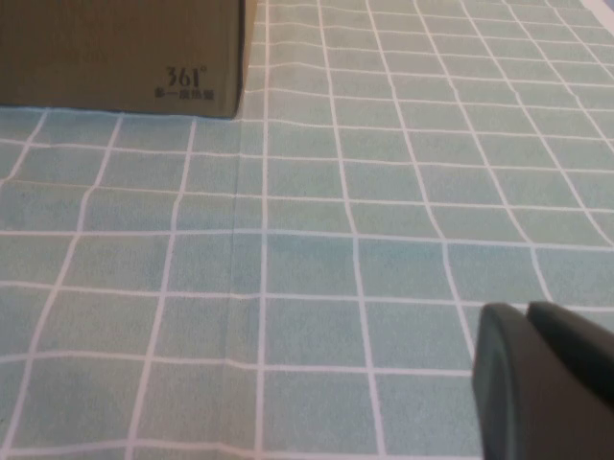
- How far is the spot at pixel x=214, y=49 from where the picture was taken? Roughly is fine.
- About 37 centimetres
- How far is the spot at pixel x=32, y=89 from where the picture was taken? Roughly is fine.
- About 39 centimetres
- How far is the spot at pixel x=428, y=35 from where the picture was taken? Roughly is fine.
- About 54 centimetres
- How far is the spot at pixel x=212, y=321 from where the picture was taken? Roughly is fine.
- About 28 centimetres
- How far is the spot at pixel x=576, y=272 from where the picture was taken? Roughly is fine.
- About 32 centimetres
- How far is the spot at pixel x=200, y=198 from where the picture was taken? Roughly is fine.
- About 34 centimetres
